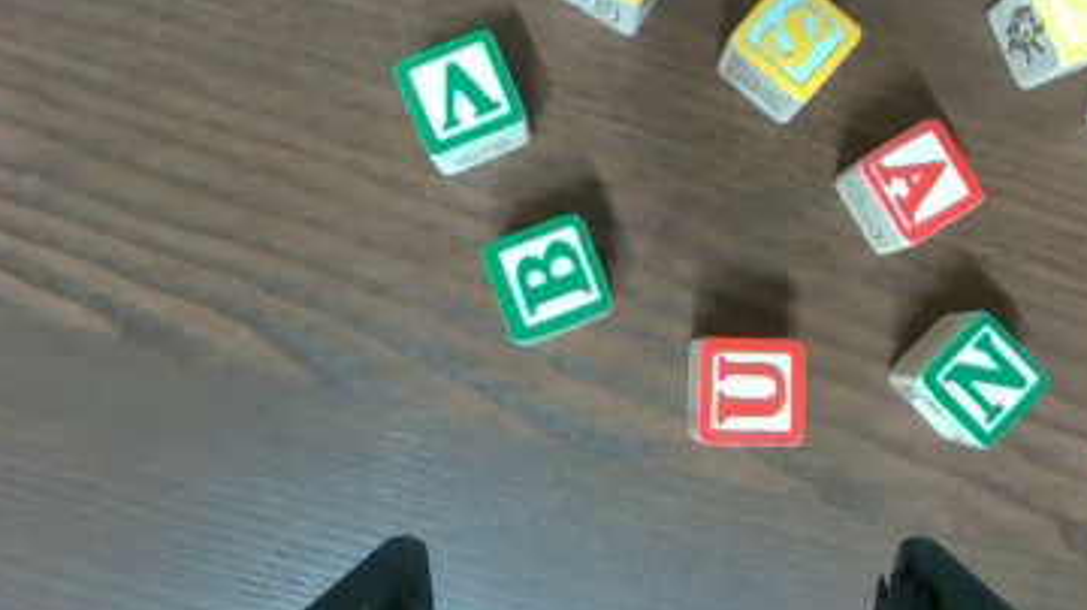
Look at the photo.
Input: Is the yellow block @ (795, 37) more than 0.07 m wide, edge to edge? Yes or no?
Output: no
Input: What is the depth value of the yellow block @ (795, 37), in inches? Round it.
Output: 11 in
